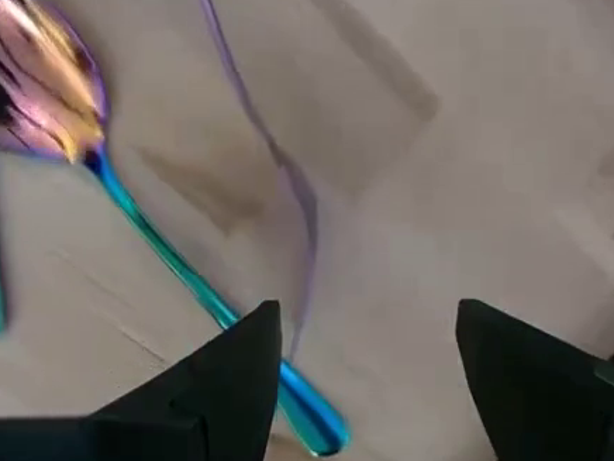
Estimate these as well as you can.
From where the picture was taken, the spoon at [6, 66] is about 13.3 cm away.
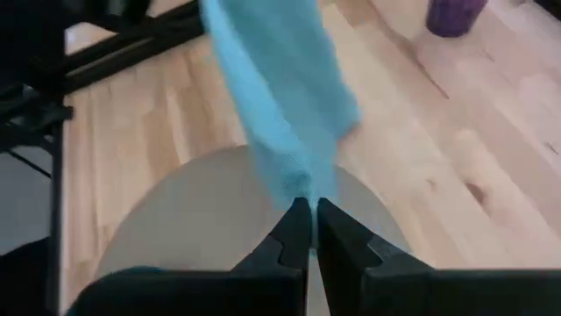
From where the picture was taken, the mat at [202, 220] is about 35.4 cm away.
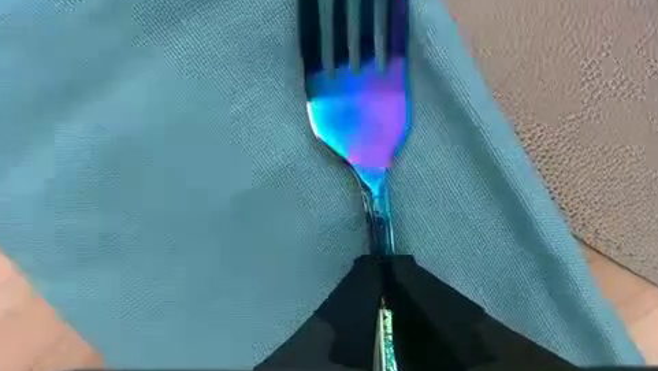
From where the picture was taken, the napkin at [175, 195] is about 11.5 cm away.
